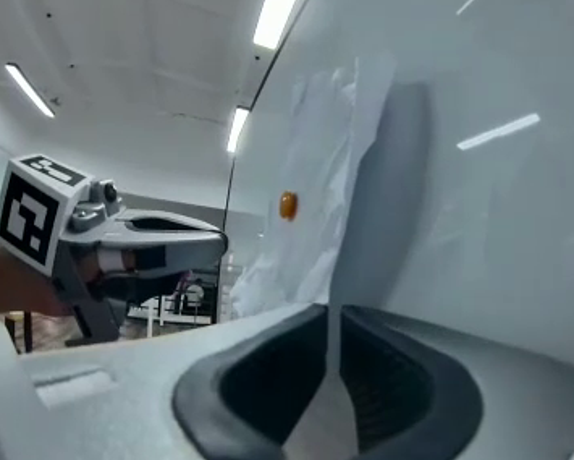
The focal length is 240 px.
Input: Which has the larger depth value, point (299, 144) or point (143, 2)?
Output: Point (143, 2) is more distant.
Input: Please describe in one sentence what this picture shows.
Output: A gripper's dark-tipped jaws are in the foreground before a crumpled white sheet with an orange spot, while another gripper bearing a black-and-white marker cube is visible on the left.
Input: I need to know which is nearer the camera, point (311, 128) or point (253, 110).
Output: Should be point (311, 128).
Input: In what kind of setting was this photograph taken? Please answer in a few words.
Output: An indoor room with ceiling lights
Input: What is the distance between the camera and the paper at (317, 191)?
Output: Looks like 7.4 inches.
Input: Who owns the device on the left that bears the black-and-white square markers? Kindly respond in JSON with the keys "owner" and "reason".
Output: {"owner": null, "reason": "The owner of the device cannot be determined from the photograph."}
